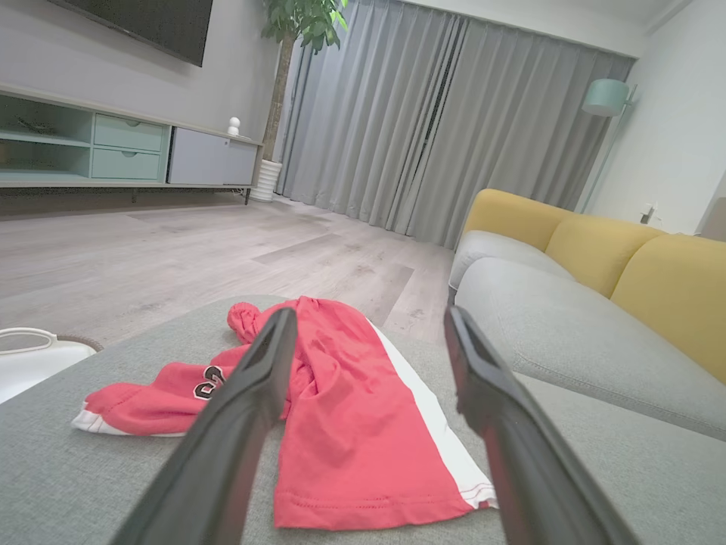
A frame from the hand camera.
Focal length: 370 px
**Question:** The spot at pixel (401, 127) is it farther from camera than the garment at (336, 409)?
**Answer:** Yes.

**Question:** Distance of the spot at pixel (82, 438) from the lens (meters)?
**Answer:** 0.229 m.

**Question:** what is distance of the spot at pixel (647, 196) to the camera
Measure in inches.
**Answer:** 85.3 in.

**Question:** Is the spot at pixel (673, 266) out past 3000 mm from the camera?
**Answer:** No.

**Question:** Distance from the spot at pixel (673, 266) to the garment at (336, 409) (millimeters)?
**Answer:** 1439 mm.

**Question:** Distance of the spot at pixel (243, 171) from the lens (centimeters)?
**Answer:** 281.6 cm.

